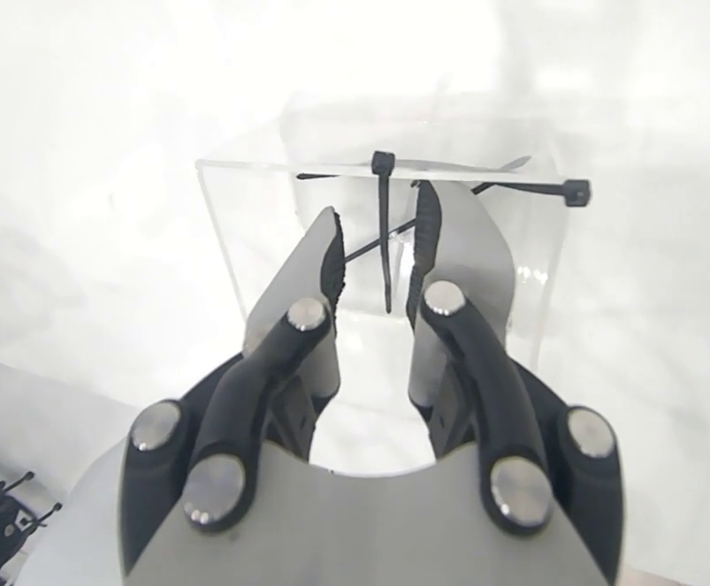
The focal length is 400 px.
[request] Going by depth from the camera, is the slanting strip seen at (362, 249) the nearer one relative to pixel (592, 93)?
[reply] no
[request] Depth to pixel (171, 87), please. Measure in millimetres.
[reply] 137 millimetres
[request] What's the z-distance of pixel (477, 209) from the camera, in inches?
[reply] 3.9 inches
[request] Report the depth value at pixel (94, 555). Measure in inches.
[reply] 17.9 inches
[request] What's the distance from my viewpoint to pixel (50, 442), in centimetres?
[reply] 301.8 centimetres
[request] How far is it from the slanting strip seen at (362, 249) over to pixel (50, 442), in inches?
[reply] 139.5 inches
